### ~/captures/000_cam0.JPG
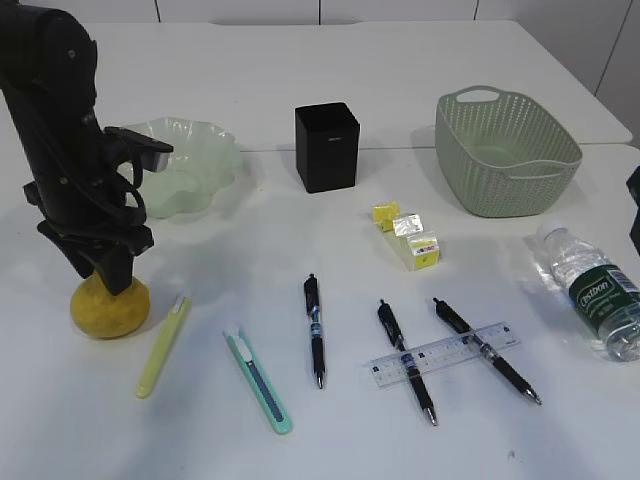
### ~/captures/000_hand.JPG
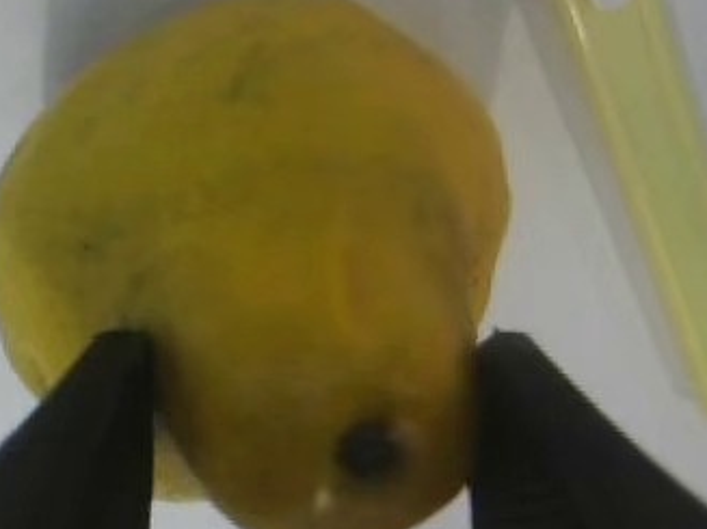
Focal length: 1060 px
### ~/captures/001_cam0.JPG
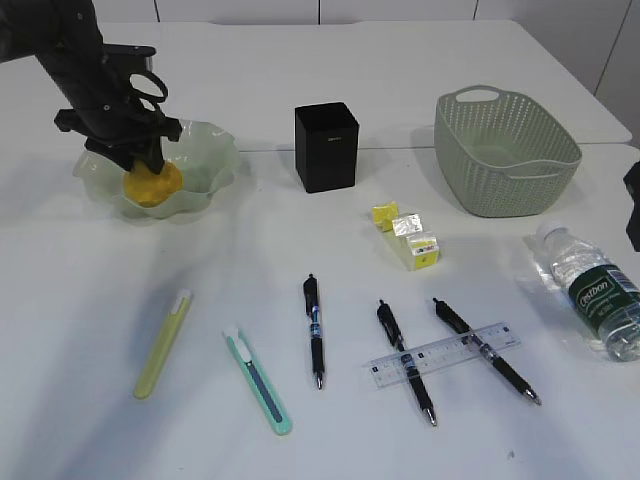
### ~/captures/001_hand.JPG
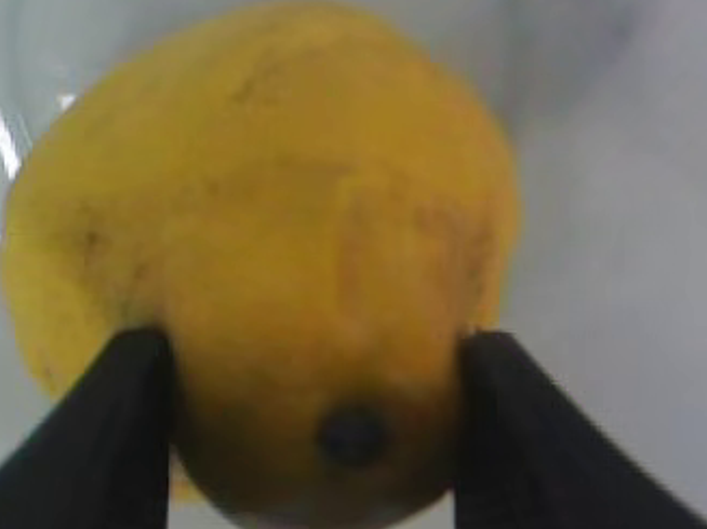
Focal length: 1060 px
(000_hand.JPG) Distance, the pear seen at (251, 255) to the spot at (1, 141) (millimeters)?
About 82 mm.
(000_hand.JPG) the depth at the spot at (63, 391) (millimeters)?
About 103 mm.
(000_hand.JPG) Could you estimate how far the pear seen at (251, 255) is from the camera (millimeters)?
About 111 mm.
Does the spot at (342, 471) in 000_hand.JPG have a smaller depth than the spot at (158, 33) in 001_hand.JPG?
Yep.
